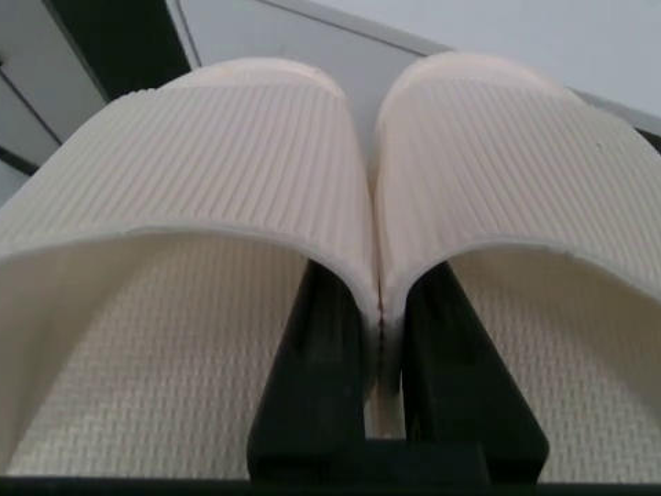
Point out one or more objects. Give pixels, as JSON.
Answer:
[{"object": "cream slippers", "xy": [179, 179]}]

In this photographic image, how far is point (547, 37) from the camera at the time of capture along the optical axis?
0.319 metres

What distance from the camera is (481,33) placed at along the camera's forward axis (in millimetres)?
317

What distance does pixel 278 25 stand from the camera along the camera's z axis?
1.082ft

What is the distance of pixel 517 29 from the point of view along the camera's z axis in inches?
12.72

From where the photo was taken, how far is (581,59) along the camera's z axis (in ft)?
1.003

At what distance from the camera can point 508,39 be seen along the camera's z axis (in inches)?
12.44
